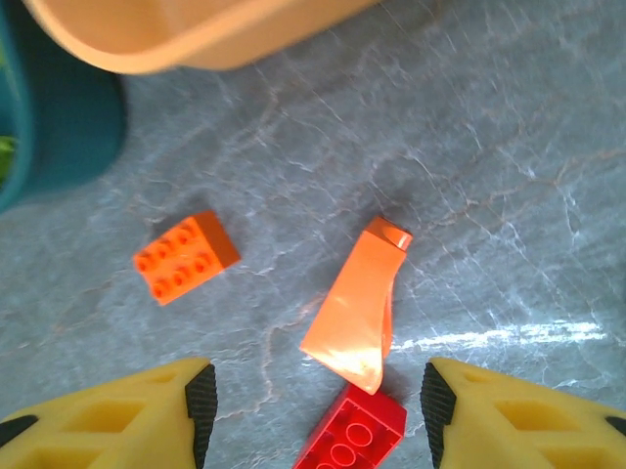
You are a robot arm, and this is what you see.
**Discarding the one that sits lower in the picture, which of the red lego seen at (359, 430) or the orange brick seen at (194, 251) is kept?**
The orange brick.

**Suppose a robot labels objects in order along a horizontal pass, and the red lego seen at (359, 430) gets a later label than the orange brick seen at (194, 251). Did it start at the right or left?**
Left.

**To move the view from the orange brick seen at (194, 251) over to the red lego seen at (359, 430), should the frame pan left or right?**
Right.

